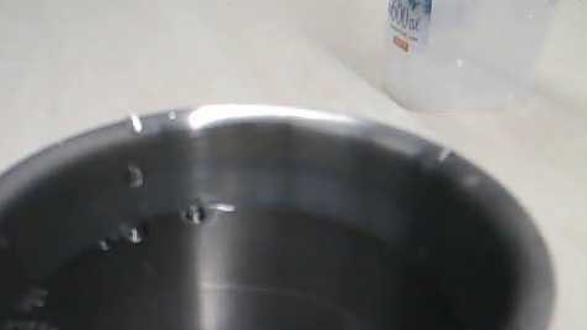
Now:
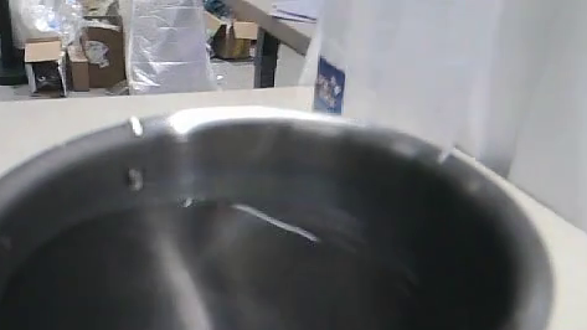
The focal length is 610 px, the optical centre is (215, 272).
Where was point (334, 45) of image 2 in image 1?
out of view
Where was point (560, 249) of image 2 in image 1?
out of view
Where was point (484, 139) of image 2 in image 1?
out of view
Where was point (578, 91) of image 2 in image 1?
out of view
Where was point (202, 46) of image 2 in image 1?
out of view
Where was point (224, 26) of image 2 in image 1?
out of view
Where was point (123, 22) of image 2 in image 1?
out of view
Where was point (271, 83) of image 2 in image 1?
out of view
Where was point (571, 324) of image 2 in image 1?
out of view
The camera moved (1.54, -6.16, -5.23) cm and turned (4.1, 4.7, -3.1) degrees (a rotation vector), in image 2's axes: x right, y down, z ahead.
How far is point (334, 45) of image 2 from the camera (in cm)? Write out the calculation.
Match in image 1: out of view, so can't triangulate
Depth by eye ≈ 29.9 cm
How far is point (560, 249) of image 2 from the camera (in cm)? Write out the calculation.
Match in image 1: out of view, so can't triangulate
Depth by eye ≈ 42.4 cm
